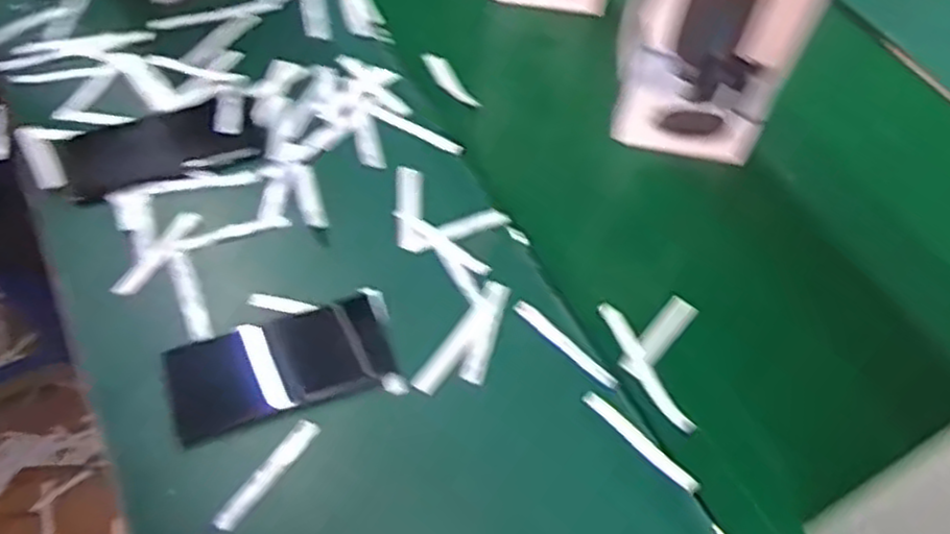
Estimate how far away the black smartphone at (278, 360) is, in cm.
56.9
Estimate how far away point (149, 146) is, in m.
0.68
